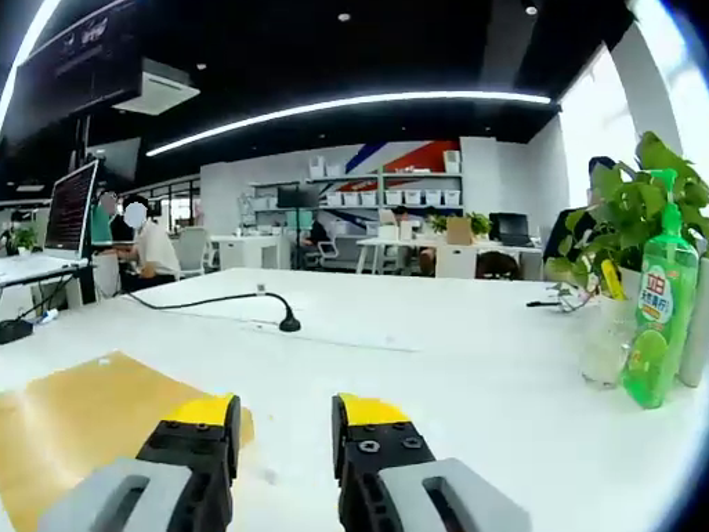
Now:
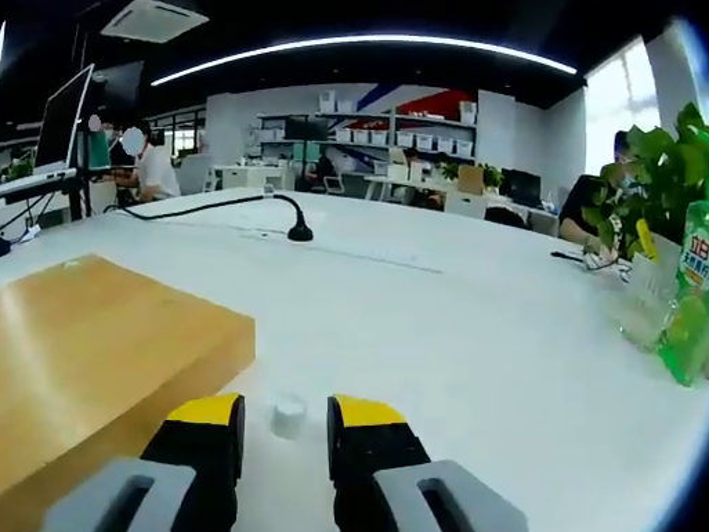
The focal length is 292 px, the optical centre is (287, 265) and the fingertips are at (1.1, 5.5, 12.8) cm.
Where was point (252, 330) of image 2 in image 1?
[251, 418]
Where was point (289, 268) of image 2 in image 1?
[282, 360]
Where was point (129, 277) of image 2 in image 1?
[156, 377]
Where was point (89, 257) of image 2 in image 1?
[117, 355]
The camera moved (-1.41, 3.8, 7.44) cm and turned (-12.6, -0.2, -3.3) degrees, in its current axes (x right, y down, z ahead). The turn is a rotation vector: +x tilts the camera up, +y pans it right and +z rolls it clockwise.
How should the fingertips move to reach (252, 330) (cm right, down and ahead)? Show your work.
Same point in image 1: (251, 418)
Lens distortion: too large to triangulate
Estimated depth ≈ 16.2 cm
Right of the camera = (x - centre x) × depth / focal length = (252 - 287) × 16.2 / 292 = -1.9 cm
Down from the camera = (y - centre y) × depth / focal length = (330 - 265) × 16.2 / 292 = 3.6 cm
Offset = (right, down, depth) - fingertips = (-1.9, 3.6, 16.2) - (1.1, 5.5, 12.8) = (-3.0, -1.9, 3.4) cm
Between the fingers? no
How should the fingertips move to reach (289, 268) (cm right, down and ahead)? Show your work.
Same point in image 1: (282, 360)
Lens distortion: too large to triangulate
Estimated depth ≈ 31.4 cm
Right of the camera = (x - centre x) × depth / focal length = (289 - 287) × 31.4 / 292 = 0.2 cm
Down from the camera = (y - centre y) × depth / focal length = (268 - 265) × 31.4 / 292 = 0.3 cm
Offset = (right, down, depth) - fingertips = (0.2, 0.3, 31.4) - (1.1, 5.5, 12.8) = (-0.9, -5.2, 18.6) cm
Between the fingers? no
